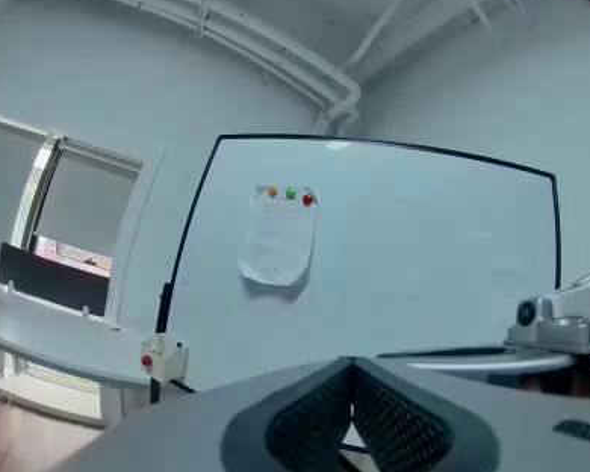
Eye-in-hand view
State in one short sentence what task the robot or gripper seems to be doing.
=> The gripper is facing a whiteboard with its jaws empty, but no clear task can be seen.
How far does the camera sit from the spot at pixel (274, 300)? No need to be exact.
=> The camera is 62 centimeters from the spot at pixel (274, 300).
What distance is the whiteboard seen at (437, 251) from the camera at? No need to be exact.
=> Somewhere near 51 centimeters.
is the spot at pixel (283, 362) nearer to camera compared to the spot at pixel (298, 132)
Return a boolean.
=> true
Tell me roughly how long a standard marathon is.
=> A standard marathon is about 42.2 kilometers, or 26.2 miles, long.
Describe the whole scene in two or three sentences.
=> A large whiteboard with a dark frame stands in a pale room, with a sheet of paper held up by colorful round magnets or pins. White pipes run along the ceiling, and a window with shades partly drawn is on the left beside a white table. Dark textured gripper fingers fill the bottom of the view, and part of a silver-grey device is visible at the right.
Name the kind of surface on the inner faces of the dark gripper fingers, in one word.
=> Textured
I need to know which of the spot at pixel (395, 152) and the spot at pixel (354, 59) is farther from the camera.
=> The spot at pixel (354, 59), I'd say.
